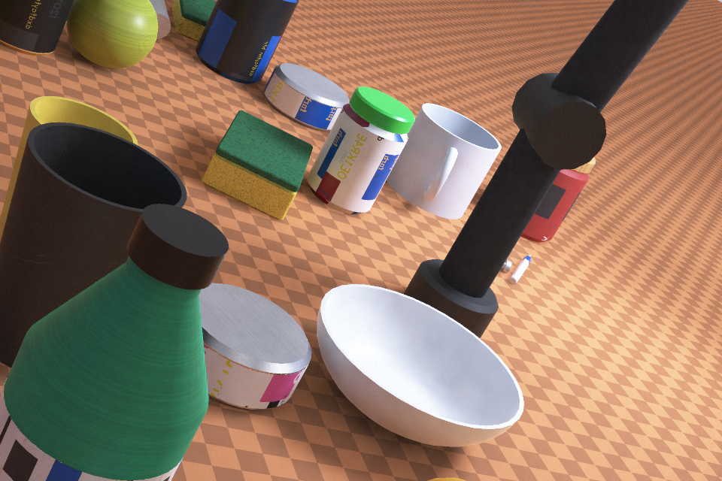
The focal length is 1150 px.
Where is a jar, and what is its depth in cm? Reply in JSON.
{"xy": [360, 151], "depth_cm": 96.9}
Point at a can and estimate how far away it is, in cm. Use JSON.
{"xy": [304, 96], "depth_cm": 113.1}
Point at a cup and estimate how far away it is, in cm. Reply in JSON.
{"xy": [71, 221], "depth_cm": 54.8}
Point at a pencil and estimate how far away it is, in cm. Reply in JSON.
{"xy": [520, 270], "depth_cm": 106.1}
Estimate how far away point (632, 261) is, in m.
1.282
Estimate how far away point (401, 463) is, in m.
0.692
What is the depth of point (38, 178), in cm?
54.8
